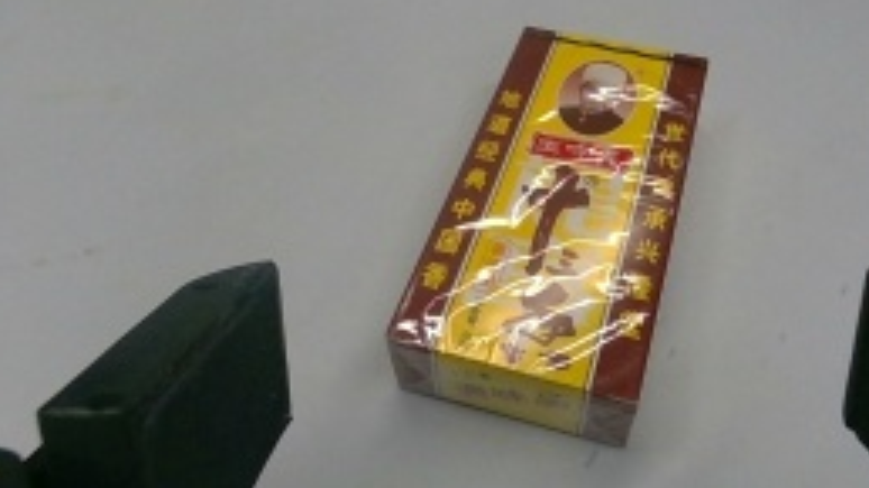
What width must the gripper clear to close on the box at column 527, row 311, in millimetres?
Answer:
Maybe 58 mm.
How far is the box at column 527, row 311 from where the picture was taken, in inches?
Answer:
That's 6.6 in.
